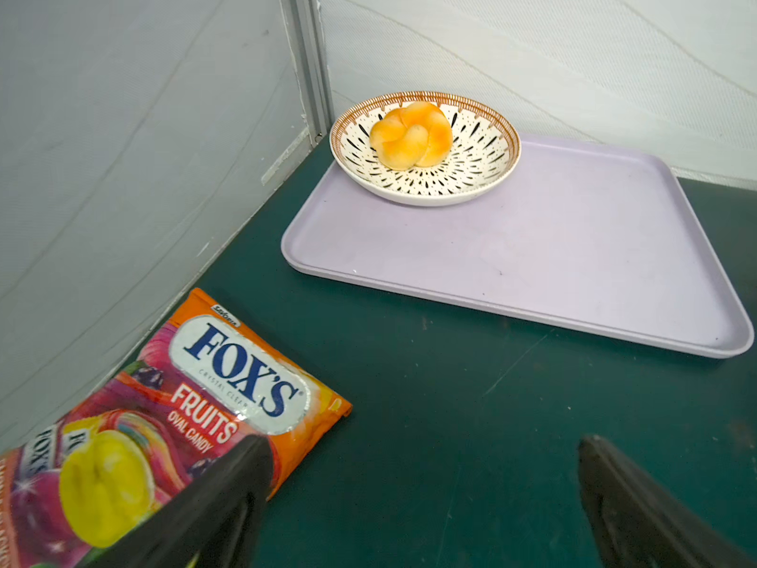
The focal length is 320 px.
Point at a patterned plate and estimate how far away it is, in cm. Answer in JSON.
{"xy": [482, 158], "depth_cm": 36.6}
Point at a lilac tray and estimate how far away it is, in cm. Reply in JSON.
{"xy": [580, 249], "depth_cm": 29.5}
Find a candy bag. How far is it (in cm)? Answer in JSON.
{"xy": [207, 387], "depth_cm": 18.7}
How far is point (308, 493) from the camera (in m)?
0.175
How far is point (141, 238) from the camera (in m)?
0.266
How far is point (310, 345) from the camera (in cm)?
23.0
